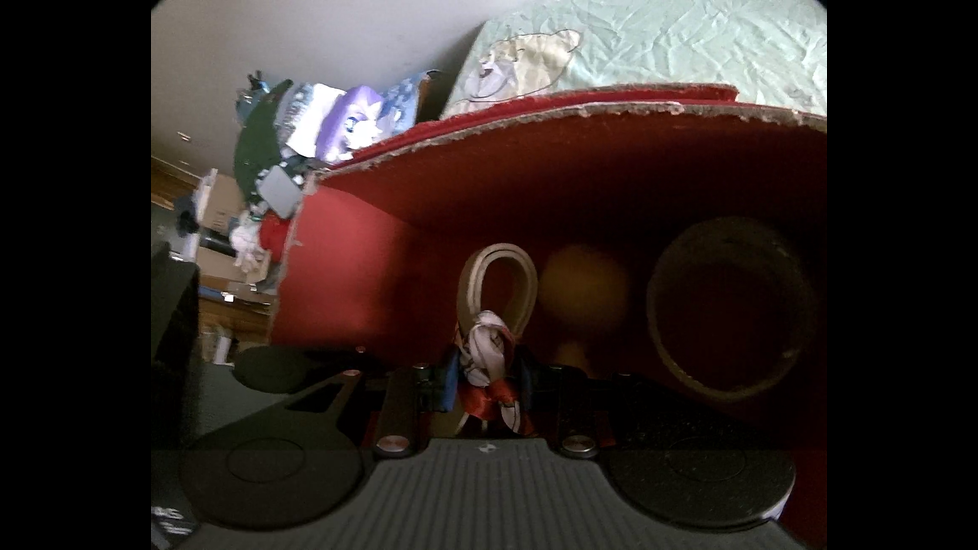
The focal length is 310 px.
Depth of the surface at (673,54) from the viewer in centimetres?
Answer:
18.6 centimeters
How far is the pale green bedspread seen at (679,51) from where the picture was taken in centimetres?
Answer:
18.2 centimeters
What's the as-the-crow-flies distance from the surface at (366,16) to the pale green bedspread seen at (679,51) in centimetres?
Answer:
45.3 centimeters
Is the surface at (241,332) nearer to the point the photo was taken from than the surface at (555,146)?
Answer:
nope
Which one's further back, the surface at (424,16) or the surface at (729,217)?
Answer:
the surface at (424,16)
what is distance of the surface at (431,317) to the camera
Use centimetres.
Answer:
26.2 centimeters
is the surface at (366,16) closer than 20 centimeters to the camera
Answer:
nope
